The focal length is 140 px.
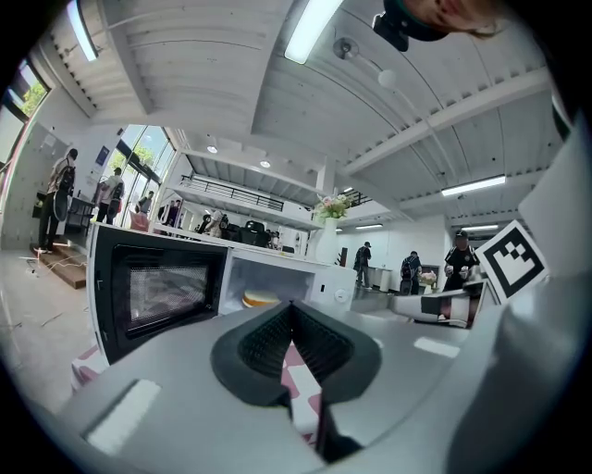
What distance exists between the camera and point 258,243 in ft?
6.920

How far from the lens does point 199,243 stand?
29.6cm

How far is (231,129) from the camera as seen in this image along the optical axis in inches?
70.89

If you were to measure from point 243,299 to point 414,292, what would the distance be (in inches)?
171.71

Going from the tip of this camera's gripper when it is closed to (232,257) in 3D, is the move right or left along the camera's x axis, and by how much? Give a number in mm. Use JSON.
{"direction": "left", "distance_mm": 214}

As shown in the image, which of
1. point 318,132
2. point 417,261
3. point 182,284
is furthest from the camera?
point 417,261

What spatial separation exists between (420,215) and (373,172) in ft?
8.484

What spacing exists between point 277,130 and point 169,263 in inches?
98.04

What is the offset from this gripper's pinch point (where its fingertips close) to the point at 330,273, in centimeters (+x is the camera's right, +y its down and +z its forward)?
(9.7, 6.5, 29.7)

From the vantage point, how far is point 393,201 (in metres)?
3.255

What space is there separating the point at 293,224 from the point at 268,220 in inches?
14.06

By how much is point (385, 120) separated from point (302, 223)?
183.3 centimetres

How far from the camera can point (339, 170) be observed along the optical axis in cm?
255.4

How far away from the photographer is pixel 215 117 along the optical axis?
1635 millimetres

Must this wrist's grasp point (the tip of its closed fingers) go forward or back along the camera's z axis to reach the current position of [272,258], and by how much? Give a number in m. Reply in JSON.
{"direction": "forward", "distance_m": 0.319}

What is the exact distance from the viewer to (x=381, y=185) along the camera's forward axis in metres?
2.890

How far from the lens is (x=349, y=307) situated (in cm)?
38.4

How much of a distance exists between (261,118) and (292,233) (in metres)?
3.485

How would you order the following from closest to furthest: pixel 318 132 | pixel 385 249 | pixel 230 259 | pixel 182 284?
pixel 182 284 < pixel 230 259 < pixel 318 132 < pixel 385 249

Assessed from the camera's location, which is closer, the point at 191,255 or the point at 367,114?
the point at 191,255

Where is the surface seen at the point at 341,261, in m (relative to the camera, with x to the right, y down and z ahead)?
(1.752, 1.037, 5.136)

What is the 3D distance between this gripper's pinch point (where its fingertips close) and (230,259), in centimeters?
38.4

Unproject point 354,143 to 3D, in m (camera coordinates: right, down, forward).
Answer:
(0.974, -1.500, 1.980)

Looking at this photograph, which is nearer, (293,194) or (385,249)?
(293,194)

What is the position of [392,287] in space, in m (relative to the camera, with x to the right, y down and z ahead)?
(3.073, 1.688, 3.769)

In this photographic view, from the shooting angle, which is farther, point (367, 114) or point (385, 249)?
point (385, 249)

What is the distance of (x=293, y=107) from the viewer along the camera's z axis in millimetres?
1527
